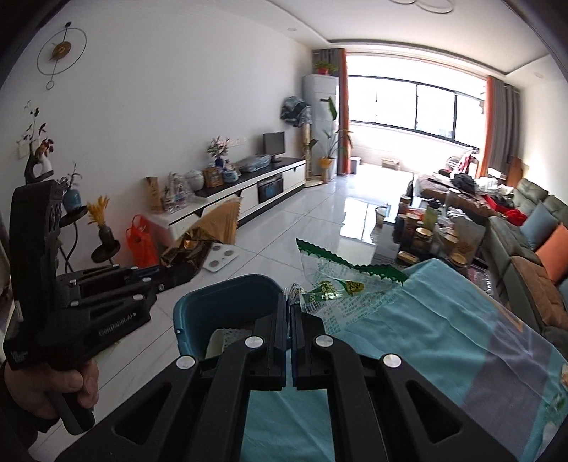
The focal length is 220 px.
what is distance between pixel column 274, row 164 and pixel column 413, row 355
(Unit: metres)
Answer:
2.62
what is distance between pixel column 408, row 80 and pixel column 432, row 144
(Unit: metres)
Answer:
1.56
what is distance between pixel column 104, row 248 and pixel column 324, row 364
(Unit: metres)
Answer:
1.63
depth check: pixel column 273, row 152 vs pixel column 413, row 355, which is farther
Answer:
pixel column 273, row 152
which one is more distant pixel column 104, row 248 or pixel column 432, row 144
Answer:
pixel column 432, row 144
